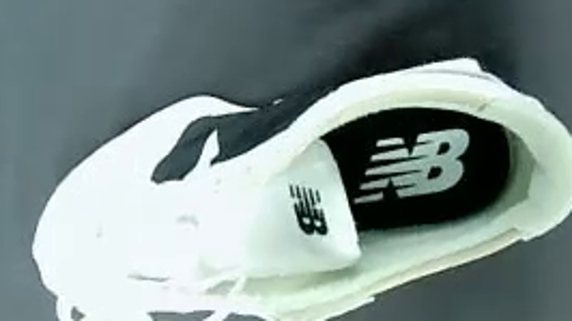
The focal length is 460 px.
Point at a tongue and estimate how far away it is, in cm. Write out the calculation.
Location: (289, 227)
Edge pixels: (206, 242), (348, 199)
Size in the image = √((348 − 206)² + (242 − 199)²) = 148 px
Actual size ≈ 6.2 cm
Depth = focal length × actual size ÷ size in the image = 460 × 6.2 ÷ 148 = 19.3 cm
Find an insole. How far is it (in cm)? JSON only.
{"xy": [418, 166], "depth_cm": 22.0}
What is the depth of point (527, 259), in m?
0.269
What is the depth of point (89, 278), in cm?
20.2
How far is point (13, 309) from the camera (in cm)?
28.9
